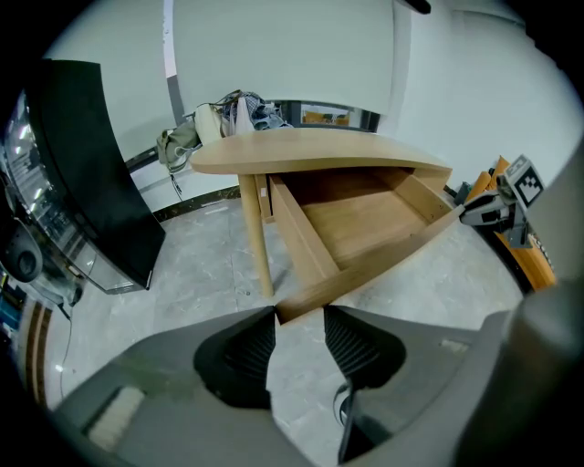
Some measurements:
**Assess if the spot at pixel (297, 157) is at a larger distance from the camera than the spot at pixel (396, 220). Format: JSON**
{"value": false}

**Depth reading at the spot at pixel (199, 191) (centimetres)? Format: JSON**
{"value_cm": 77.1}

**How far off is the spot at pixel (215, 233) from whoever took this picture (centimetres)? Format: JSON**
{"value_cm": 69.4}

